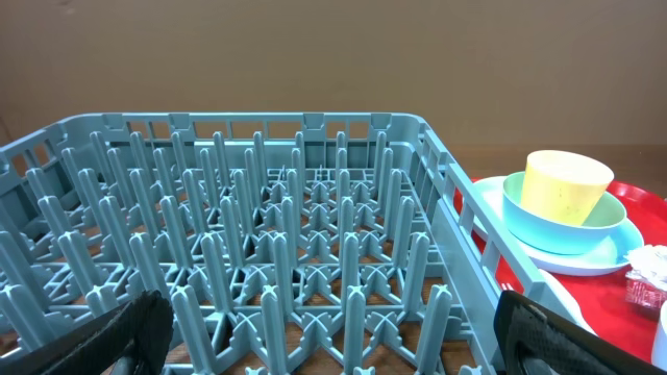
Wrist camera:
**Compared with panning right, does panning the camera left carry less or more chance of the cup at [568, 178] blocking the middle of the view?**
less

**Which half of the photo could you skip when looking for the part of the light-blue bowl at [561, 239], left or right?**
left

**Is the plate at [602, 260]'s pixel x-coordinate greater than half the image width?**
yes

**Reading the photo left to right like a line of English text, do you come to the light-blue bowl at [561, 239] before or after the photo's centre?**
after

